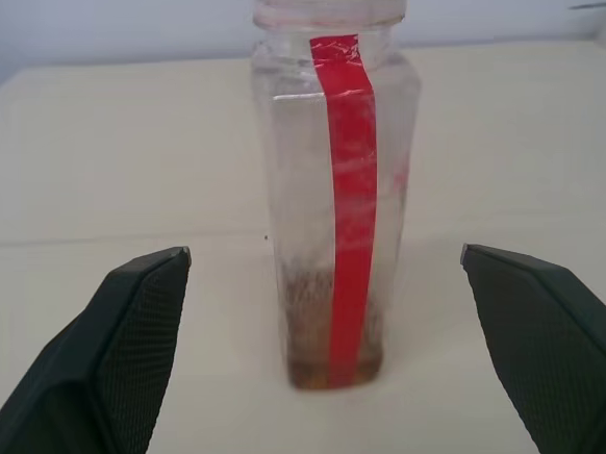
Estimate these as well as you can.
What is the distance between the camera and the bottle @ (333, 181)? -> 0.122m
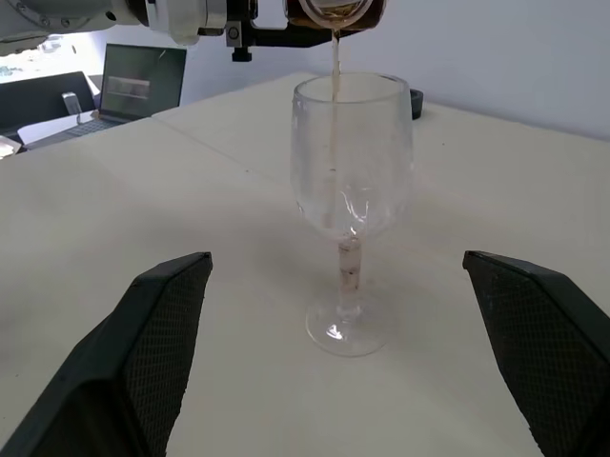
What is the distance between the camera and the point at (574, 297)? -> 0.069m
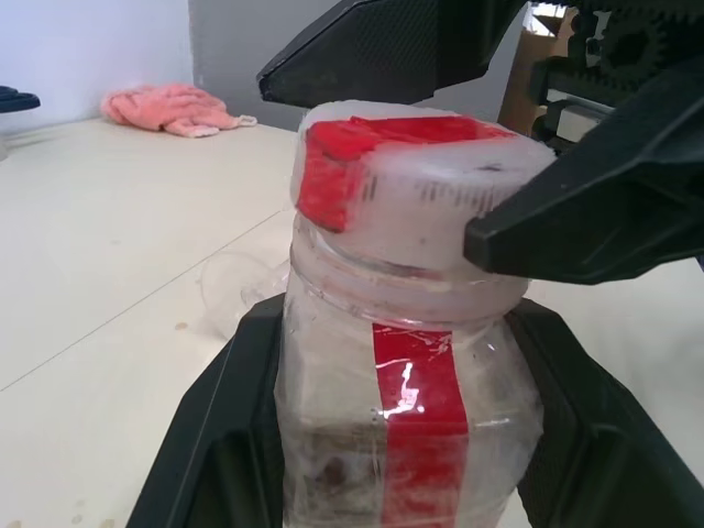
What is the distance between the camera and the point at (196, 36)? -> 0.742m
